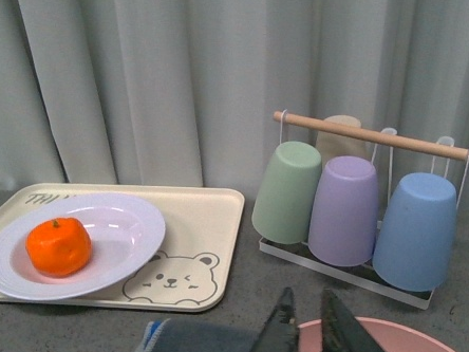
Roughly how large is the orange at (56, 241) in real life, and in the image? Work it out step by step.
Real span: about 7.3 cm
Opposite edges: (46, 221), (72, 273)
Span in pixels = sqrt((72 - 46)^2 + (273 - 221)^2) = 58 px
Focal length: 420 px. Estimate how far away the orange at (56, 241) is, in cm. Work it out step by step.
Depth = focal length * real span / span in pixels = 420 * 7.3 / 58 = 52.9 cm
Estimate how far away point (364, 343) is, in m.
0.080
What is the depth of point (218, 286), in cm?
51.7
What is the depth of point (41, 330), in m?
0.467
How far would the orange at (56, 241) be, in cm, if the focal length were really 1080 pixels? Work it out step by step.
Depth = focal length * real span / span in pixels = 1080 * 7.3 / 58 = 135.9 cm
